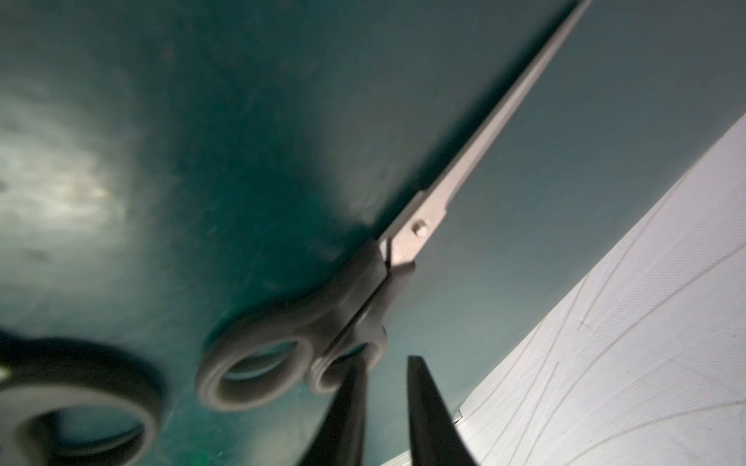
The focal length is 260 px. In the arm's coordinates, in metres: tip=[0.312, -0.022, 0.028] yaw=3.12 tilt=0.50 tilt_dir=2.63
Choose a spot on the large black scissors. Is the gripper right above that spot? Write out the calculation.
Large black scissors: pixel (327, 326)
Where the gripper would land: (357, 338)
Error right in the picture ≈ -0.012 m
Error up in the picture ≈ 0.027 m
Picture right, in the arm's axes = (cos(yaw), sin(yaw)) = (cos(3.12), sin(3.12)) = (-1.000, 0.022)
Picture up, in the arm's axes = (-sin(yaw), cos(yaw)) = (-0.022, -1.000)
Move = error right × picture right + error up × picture up = -0.012 × (-1.000, 0.022) + 0.027 × (-0.022, -1.000) = (0.011, -0.027) m
Goal = tip + move = (0.312, -0.022) + (0.011, -0.027) = (0.323, -0.049) m
Length of the move = √(0.011² + (-0.027)²) = 0.029 m
Lined up (within 0.02 m)? 0.029 ≥ 0.02, so no
